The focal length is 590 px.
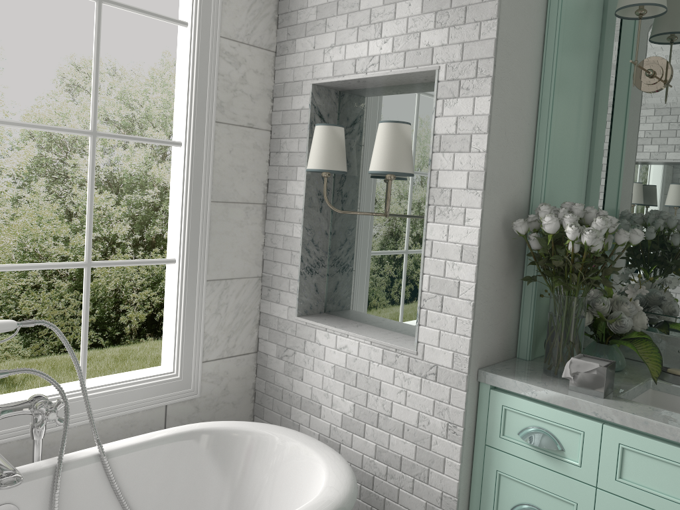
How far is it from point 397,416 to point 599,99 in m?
1.62

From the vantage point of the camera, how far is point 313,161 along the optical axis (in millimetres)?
2533

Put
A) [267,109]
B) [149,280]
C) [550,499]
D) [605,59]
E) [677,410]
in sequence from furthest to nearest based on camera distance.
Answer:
1. [149,280]
2. [267,109]
3. [605,59]
4. [677,410]
5. [550,499]

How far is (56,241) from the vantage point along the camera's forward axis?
282 inches

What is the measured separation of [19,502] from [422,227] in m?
1.76

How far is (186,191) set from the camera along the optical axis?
102 inches

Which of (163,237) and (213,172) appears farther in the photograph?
(163,237)

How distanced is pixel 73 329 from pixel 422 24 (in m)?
6.63

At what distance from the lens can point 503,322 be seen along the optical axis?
7.55 feet

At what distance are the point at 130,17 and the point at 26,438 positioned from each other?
6.58 meters

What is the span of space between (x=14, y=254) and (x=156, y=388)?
5.20 meters

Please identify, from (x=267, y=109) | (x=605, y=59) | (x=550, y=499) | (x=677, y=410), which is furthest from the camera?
(x=267, y=109)

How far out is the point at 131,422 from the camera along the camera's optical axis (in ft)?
8.27

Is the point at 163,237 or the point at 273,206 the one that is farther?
the point at 163,237

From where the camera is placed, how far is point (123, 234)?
7763mm

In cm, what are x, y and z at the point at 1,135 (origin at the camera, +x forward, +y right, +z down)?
(662, -381, -106)

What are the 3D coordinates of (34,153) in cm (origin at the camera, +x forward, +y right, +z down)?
(689, -357, -90)

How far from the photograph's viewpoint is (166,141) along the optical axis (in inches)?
100

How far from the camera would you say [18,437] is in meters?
2.18

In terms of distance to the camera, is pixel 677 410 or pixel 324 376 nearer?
pixel 677 410

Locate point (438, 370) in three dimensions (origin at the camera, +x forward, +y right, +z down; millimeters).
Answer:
(2226, 373, 529)

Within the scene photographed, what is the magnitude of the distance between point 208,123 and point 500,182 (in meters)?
1.31

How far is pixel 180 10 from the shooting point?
2609mm
